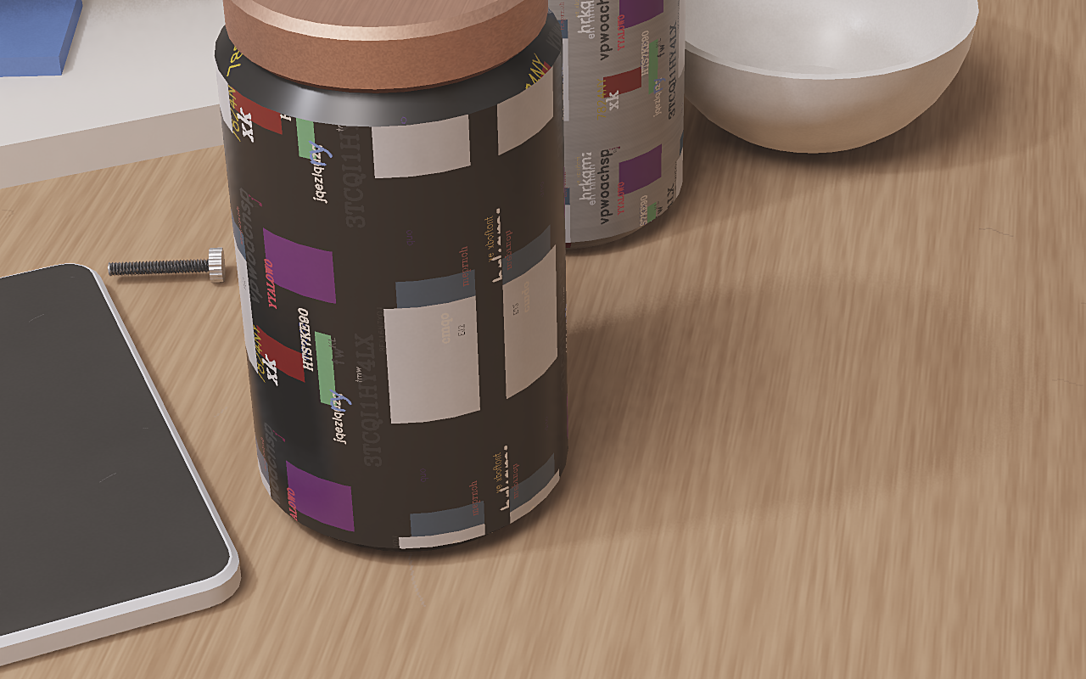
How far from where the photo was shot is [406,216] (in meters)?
0.496

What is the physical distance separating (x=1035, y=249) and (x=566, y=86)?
0.460 ft

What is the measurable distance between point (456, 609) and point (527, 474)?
0.118 feet

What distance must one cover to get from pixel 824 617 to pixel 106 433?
18.1 cm

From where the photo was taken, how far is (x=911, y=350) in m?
0.618

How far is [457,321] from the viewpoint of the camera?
51.4 cm

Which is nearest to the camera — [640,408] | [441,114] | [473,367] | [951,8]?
[441,114]

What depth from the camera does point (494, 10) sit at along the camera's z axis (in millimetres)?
483

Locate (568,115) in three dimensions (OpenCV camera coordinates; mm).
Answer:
(7, -59, 630)

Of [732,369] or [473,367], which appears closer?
[473,367]

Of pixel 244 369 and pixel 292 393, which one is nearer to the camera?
pixel 292 393

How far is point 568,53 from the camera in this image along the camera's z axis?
62.0cm

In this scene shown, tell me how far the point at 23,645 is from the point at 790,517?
179 mm

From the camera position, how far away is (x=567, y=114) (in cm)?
63.0

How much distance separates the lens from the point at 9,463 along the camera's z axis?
0.572 m

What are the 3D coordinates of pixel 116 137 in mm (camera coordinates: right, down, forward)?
(-125, -59, 698)

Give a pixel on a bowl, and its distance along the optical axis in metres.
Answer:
(823, 50), 0.739 metres

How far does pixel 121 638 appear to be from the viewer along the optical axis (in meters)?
0.532
